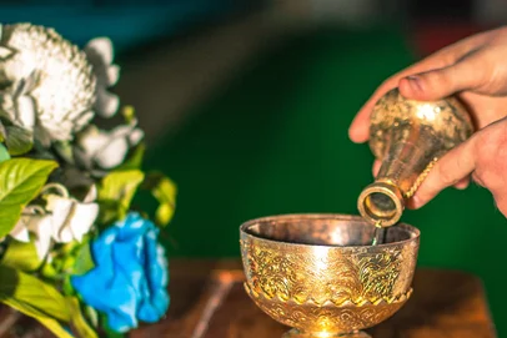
<question>Now find how far the bowl rim at (329, 217) is from the blue flower at (126, 275). No need to be exact.</question>
<answer>15 cm</answer>
<question>the depth at the bowl rim? No need to be exact.</question>
<answer>106 cm</answer>
<question>Could you check if the blue flower at (126, 275) is closer to the camera than 250 cm? Return a boolean.</question>
<answer>True</answer>
<question>Report the depth value at the point at (445, 155). No need to be exact.</question>
<answer>114 cm</answer>
<question>Are the camera and the point at (4, 212) separated by more than 200 cm? Return a boolean.</question>
<answer>False</answer>
<question>150 cm — is the point at (105, 235) closer than that to the camera? Return a boolean.</question>
<answer>True</answer>
<question>Say the depth of the point at (495, 51). No need to be exact.</question>
<answer>123 cm</answer>
